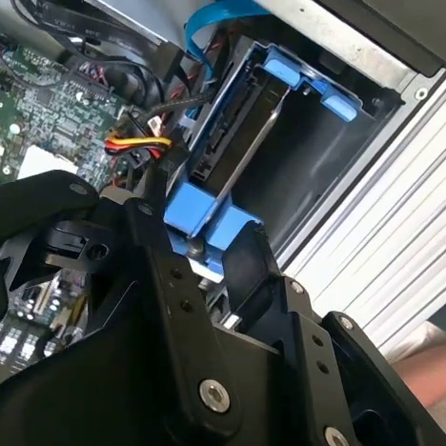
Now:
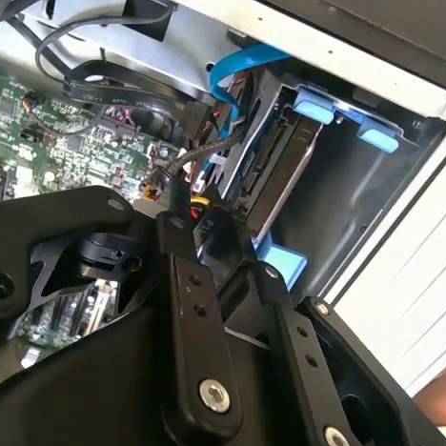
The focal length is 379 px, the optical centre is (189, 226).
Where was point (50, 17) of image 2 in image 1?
out of view
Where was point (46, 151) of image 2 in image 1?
[13, 102]
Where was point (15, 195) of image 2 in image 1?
out of view
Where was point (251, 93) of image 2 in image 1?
[225, 58]
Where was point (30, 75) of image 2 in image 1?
[2, 18]
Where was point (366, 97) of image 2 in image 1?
[331, 62]
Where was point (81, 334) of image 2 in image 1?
[33, 299]
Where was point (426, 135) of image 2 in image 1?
[383, 111]
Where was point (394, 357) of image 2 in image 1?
hidden
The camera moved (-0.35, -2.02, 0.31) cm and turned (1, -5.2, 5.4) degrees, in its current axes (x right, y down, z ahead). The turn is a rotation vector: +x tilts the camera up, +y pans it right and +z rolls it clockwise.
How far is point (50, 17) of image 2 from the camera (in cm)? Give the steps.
Match in image 1: out of view, so can't triangulate
Estimated depth ~ 19.9 cm
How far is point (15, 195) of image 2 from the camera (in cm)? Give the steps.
Match in image 1: out of view, so can't triangulate
Estimated depth ~ 34.4 cm
